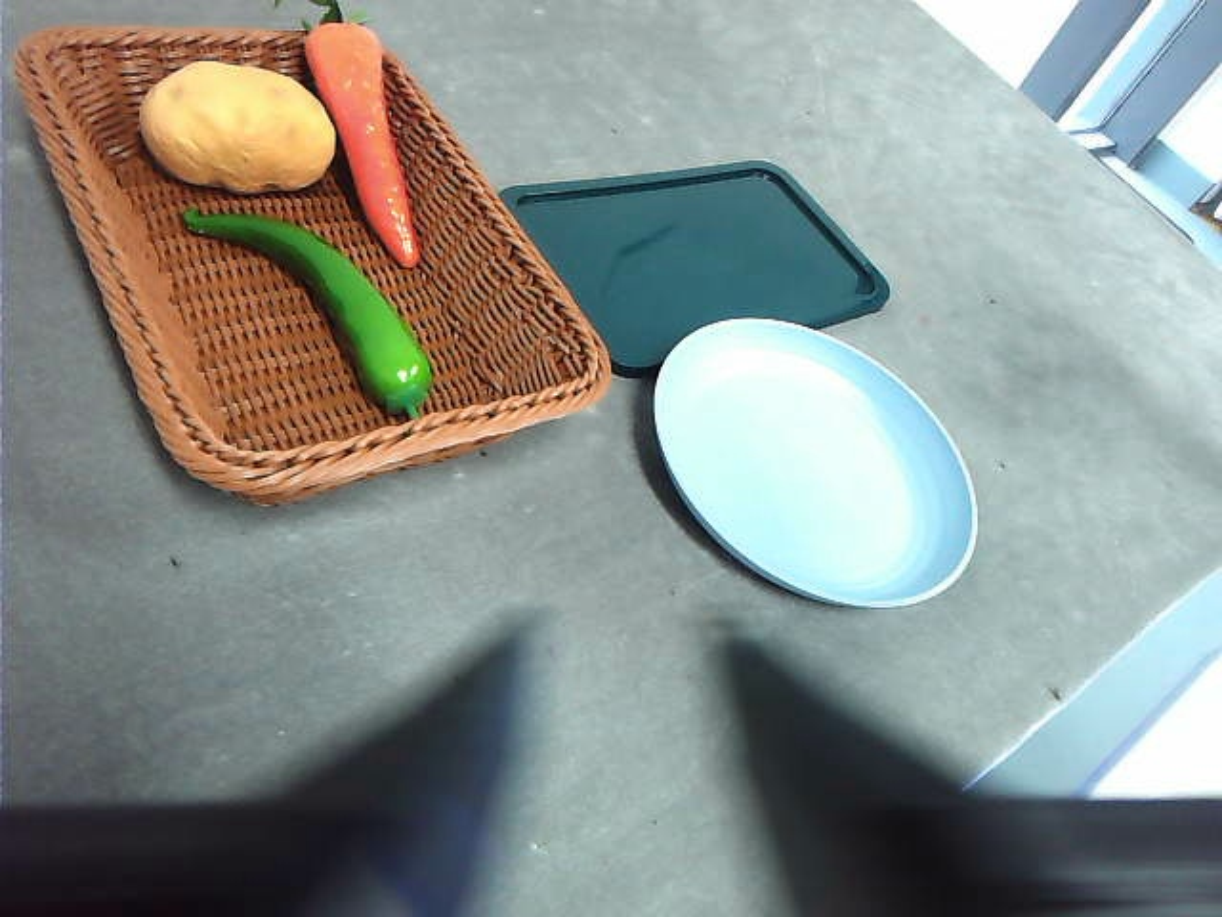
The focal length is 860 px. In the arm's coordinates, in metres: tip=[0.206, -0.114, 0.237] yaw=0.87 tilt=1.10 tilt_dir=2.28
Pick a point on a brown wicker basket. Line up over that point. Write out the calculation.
Brown wicker basket: at (115, 308)
Going straight down, the gripper lands: below the image
Gap right in the image ≈ -0.162 m
Gap up in the image ≈ 0.202 m
Image right, in the arm's axes = (cos(yaw), sin(yaw)) = (cos(0.87), sin(0.87)) = (0.645, 0.764)
Image up, in the arm's axes = (-sin(yaw), cos(yaw)) = (-0.764, 0.645)
Move = gap right × image right + gap up × image up = -0.162 × (0.645, 0.764) + 0.202 × (-0.764, 0.645) = (-0.259, 0.007) m
Target = tip + move = (0.206, -0.114) + (-0.259, 0.007) = (-0.053, -0.107) m
Length of the move = √((-0.259)² + 0.007²) = 0.259 m
Already lined up (within 0.02 m)? 0.259 ≥ 0.02, so no
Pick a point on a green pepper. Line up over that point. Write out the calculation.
Green pepper: at (327, 295)
Going straight down, the gripper lands: below the image
Gap right in the image ≈ -0.094 m
Gap up in the image ≈ 0.266 m
Image right, in the arm's axes = (cos(yaw), sin(yaw)) = (cos(0.87), sin(0.87)) = (0.645, 0.764)
Image up, in the arm's axes = (-sin(yaw), cos(yaw)) = (-0.764, 0.645)
Move = gap right × image right + gap up × image up = -0.094 × (0.645, 0.764) + 0.266 × (-0.764, 0.645) = (-0.264, 0.100) m
Target = tip + move = (0.206, -0.114) + (-0.264, 0.100) = (-0.058, -0.014) m
Length of the move = √((-0.264)² + 0.100²) = 0.282 m
Already lined up (within 0.02 m)? 0.282 ≥ 0.02, so no
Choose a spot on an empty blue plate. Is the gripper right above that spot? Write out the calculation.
Empty blue plate: at (812, 461)
Going straight down, the gripper lands: below the image
Gap right in the image ≈ 0.186 m
Gap up in the image ≈ 0.272 m
Image right, in the arm's axes = (cos(yaw), sin(yaw)) = (cos(0.87), sin(0.87)) = (0.645, 0.764)
Image up, in the arm's axes = (-sin(yaw), cos(yaw)) = (-0.764, 0.645)
Move = gap right × image right + gap up × image up = 0.186 × (0.645, 0.764) + 0.272 × (-0.764, 0.645) = (-0.088, 0.318) m
Target = tip + move = (0.206, -0.114) + (-0.088, 0.318) = (0.118, 0.204) m
Length of the move = √((-0.088)² + 0.318²) = 0.330 m
Lined up (within 0.02 m)? 0.330 ≥ 0.02, so no
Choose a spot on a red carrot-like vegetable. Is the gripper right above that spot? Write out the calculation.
Red carrot-like vegetable: at (365, 134)
Going straight down, the gripper lands: below the image
Gap right in the image ≈ -0.098 m
Gap up in the image ≈ 0.372 m
Image right, in the arm's axes = (cos(yaw), sin(yaw)) = (cos(0.87), sin(0.87)) = (0.645, 0.764)
Image up, in the arm's axes = (-sin(yaw), cos(yaw)) = (-0.764, 0.645)
Move = gap right × image right + gap up × image up = -0.098 × (0.645, 0.764) + 0.372 × (-0.764, 0.645) = (-0.347, 0.165) m
Target = tip + move = (0.206, -0.114) + (-0.347, 0.165) = (-0.141, 0.051) m
Length of the move = √((-0.347)² + 0.165²) = 0.384 m
Lined up (within 0.02 m)? 0.384 ≥ 0.02, so no
